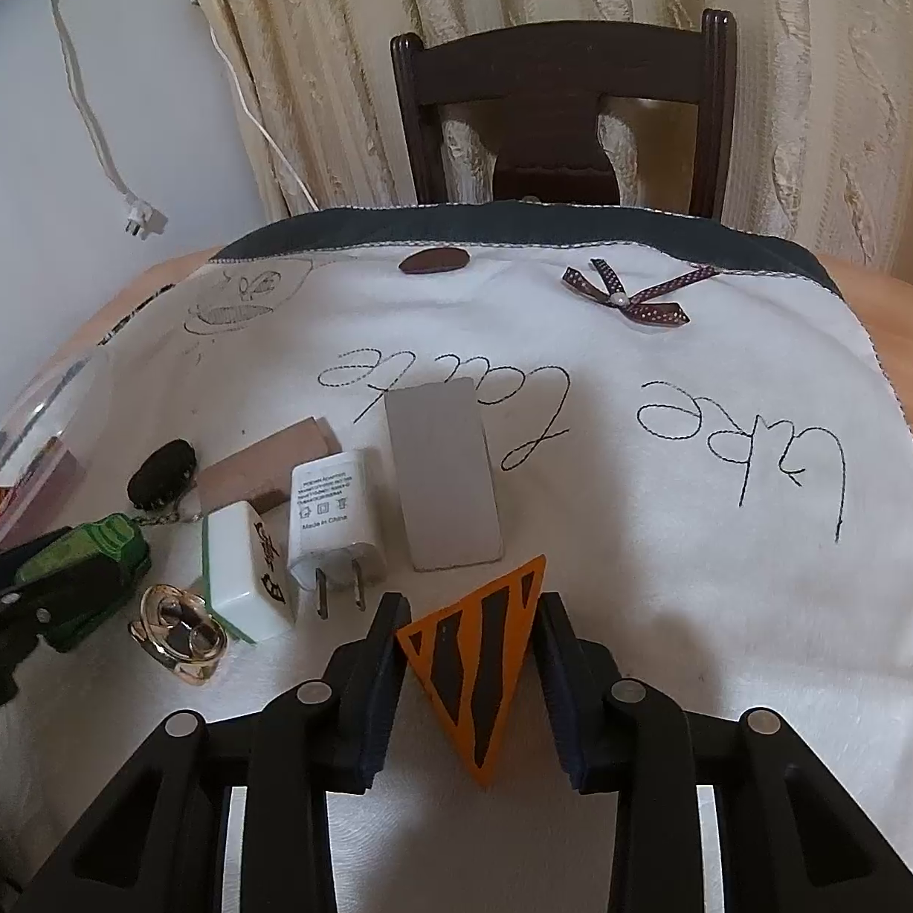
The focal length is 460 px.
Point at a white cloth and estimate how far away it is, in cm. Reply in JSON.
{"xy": [784, 579], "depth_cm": 12.0}
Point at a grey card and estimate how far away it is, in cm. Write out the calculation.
Pixel: (436, 435)
Endpoints: (428, 384), (458, 565)
Apparent span = √((458 − 428)² + (565 − 384)²) = 183 px
True span ≈ 5.8 cm
Depth = focal length × true span / apparent span = 460 × 5.8 / 183 = 14.6 cm
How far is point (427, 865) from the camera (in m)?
0.087
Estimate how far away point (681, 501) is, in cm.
14.5
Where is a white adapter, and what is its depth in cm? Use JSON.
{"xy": [333, 526], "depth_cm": 13.6}
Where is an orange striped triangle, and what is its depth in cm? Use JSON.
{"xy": [465, 653], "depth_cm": 9.8}
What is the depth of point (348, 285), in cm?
28.5
